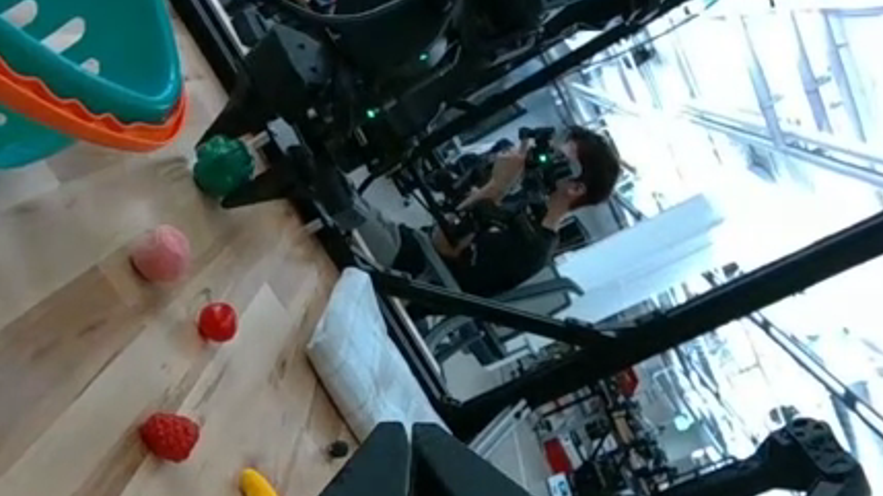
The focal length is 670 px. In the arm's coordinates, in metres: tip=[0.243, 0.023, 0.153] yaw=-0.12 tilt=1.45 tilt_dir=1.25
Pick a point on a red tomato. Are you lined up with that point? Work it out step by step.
Red tomato: pixel (219, 324)
Going straight down, the gripper lands: below the image
Gap right in the image ≈ 0.074 m
Gap up in the image ≈ 0.283 m
Image right, in the arm's axes = (cos(yaw), sin(yaw)) = (cos(-0.12), sin(-0.12)) = (0.993, -0.120)
Image up, in the arm's axes = (-sin(yaw), cos(yaw)) = (0.120, 0.993)
Move = gap right × image right + gap up × image up = 0.074 × (0.993, -0.120) + 0.283 × (0.120, 0.993) = (0.107, 0.272) m
Target = tip + move = (0.243, 0.023) + (0.107, 0.272) = (0.350, 0.295) m
Length of the move = √(0.107² + 0.272²) = 0.292 m
Lined up (within 0.02 m)? 0.292 ≥ 0.02, so no
